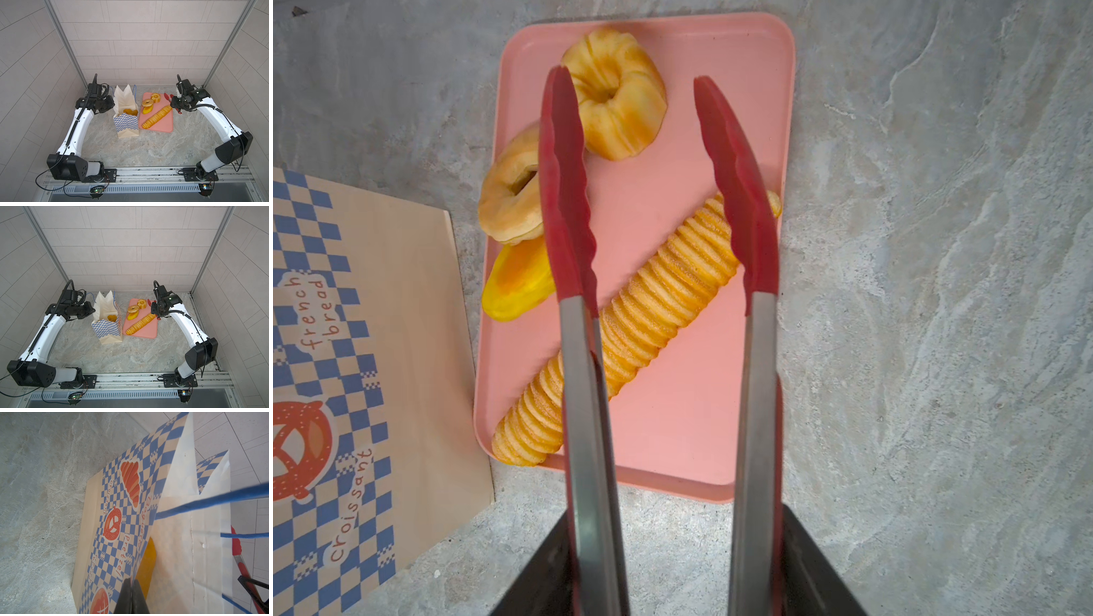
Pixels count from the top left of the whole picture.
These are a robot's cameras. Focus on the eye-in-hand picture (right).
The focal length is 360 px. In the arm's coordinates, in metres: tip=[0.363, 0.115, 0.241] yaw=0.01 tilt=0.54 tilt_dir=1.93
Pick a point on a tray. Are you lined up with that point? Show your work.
Tray: at (669, 418)
Spot straight below the gripper: (731, 388)
Error right in the image ≈ -0.055 m
Error up in the image ≈ -0.026 m
Image right, in the arm's axes = (cos(yaw), sin(yaw)) = (cos(0.01), sin(0.01)) = (1.000, 0.010)
Image up, in the arm's axes = (-sin(yaw), cos(yaw)) = (-0.010, 1.000)
Move = error right × image right + error up × image up = -0.055 × (1.000, 0.010) + (-0.026) × (-0.010, 1.000) = (-0.055, -0.027) m
New position = tip + move = (0.363, 0.115) + (-0.055, -0.027) = (0.308, 0.088) m
Distance to move = √((-0.055)² + (-0.027)²) = 0.061 m
Lined up (within 0.02 m)? 0.061 ≥ 0.02, so no
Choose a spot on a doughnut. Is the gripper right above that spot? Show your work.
Doughnut: at (510, 200)
Spot straight below the gripper: (731, 388)
Error right in the image ≈ -0.174 m
Error up in the image ≈ 0.144 m
Image right, in the arm's axes = (cos(yaw), sin(yaw)) = (cos(0.01), sin(0.01)) = (1.000, 0.010)
Image up, in the arm's axes = (-sin(yaw), cos(yaw)) = (-0.010, 1.000)
Move = error right × image right + error up × image up = -0.174 × (1.000, 0.010) + 0.144 × (-0.010, 1.000) = (-0.175, 0.142) m
New position = tip + move = (0.363, 0.115) + (-0.175, 0.142) = (0.188, 0.257) m
Distance to move = √((-0.175)² + 0.142²) = 0.225 m
Lined up (within 0.02 m)? 0.225 ≥ 0.02, so no
